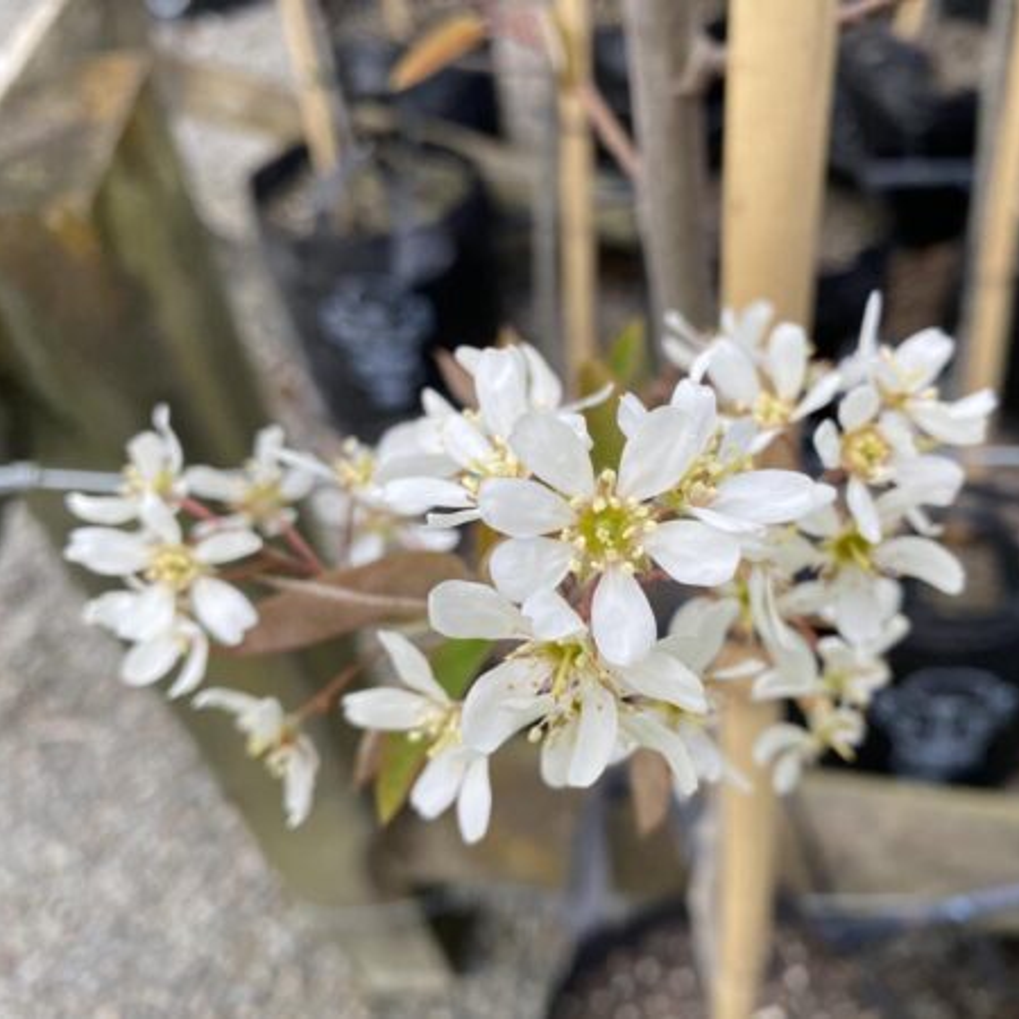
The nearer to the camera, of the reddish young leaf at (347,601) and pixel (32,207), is the reddish young leaf at (347,601).
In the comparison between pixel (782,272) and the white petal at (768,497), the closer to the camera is the white petal at (768,497).
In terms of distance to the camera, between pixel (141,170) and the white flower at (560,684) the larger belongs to pixel (141,170).
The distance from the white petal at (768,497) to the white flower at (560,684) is 34 mm.
